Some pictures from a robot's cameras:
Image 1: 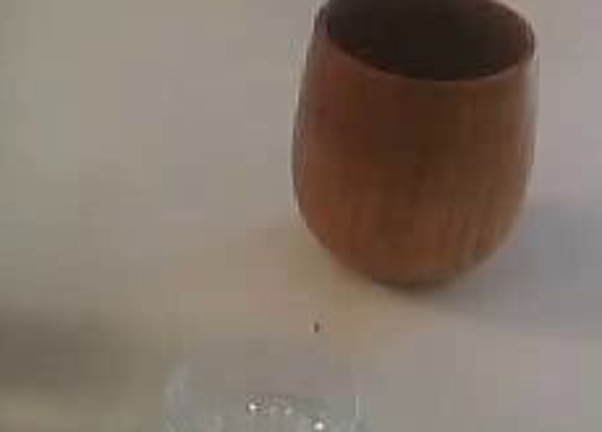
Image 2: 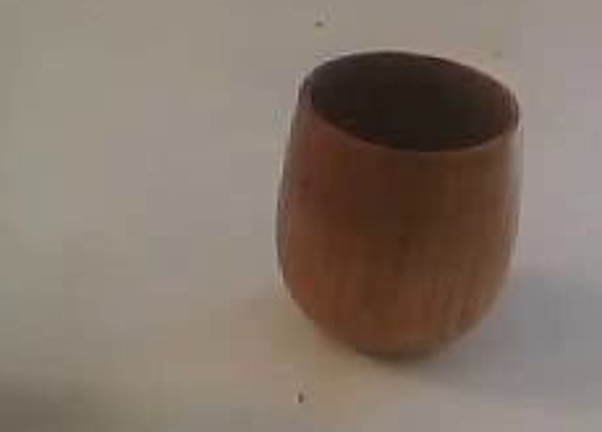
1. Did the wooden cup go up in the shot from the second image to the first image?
yes
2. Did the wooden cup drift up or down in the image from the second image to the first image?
up
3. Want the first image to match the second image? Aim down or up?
up
